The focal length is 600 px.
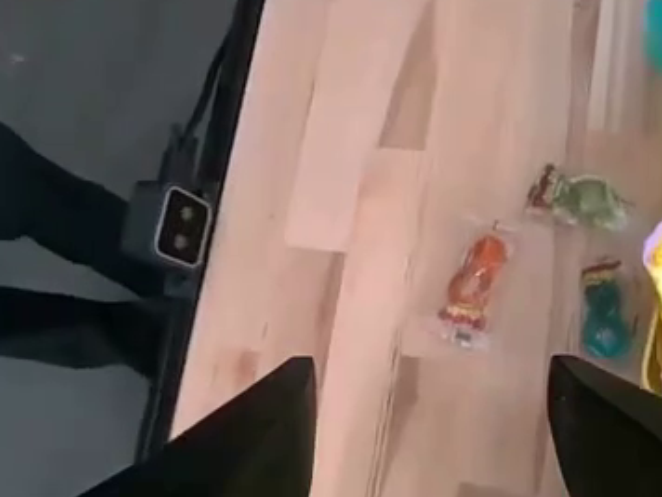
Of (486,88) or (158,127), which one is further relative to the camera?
(158,127)

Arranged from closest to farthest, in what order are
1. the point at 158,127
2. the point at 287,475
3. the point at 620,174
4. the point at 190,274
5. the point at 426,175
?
the point at 287,475, the point at 620,174, the point at 426,175, the point at 190,274, the point at 158,127

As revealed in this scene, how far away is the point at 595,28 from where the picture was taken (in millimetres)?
359

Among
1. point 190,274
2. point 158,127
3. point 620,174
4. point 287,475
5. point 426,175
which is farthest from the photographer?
point 158,127

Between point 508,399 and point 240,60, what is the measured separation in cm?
29.3

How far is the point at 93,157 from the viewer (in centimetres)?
157.2

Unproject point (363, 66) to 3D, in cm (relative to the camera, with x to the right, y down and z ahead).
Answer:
(2.2, -12.1, 40.6)

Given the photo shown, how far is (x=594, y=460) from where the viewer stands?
3.24 inches

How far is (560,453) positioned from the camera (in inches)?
3.73

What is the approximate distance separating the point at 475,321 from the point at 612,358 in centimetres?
7.7

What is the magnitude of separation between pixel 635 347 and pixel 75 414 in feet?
4.55

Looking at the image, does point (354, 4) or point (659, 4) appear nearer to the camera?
point (659, 4)

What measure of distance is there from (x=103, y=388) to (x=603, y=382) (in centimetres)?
147.1

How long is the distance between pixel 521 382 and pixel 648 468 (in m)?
0.27

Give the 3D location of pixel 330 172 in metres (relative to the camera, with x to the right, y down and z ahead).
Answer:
(0.000, -0.049, 0.395)

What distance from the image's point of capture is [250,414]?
0.264 feet

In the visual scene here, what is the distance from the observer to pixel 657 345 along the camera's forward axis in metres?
0.25

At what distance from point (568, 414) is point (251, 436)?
5.0cm

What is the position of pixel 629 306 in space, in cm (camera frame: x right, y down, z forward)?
(16.0, 3.1, 30.9)

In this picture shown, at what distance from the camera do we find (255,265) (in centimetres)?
39.8

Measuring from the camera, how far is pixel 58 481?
139.8 cm

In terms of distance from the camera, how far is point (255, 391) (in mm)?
90

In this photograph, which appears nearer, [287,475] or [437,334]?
[287,475]
